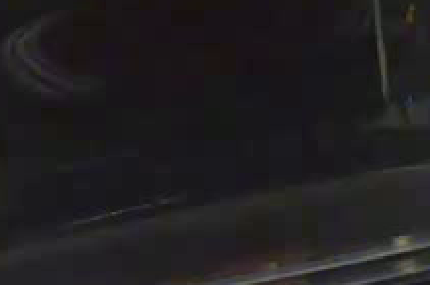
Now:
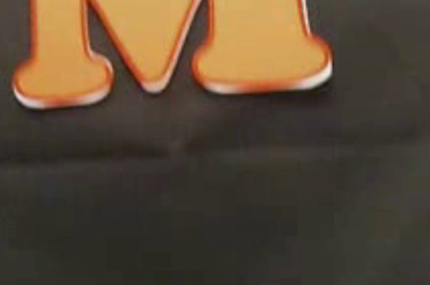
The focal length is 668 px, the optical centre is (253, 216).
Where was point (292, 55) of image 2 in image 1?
out of view
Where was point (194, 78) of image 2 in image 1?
out of view
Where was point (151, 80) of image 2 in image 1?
out of view
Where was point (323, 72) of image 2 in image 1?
out of view
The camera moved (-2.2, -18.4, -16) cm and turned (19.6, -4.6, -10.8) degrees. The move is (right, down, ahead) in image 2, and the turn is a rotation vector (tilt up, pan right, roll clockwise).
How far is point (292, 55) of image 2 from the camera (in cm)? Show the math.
In image 1: out of view, so can't triangulate
Depth ≈ 76.5 cm
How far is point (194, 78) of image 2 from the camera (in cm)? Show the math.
In image 1: out of view, so can't triangulate
Depth ≈ 77.7 cm
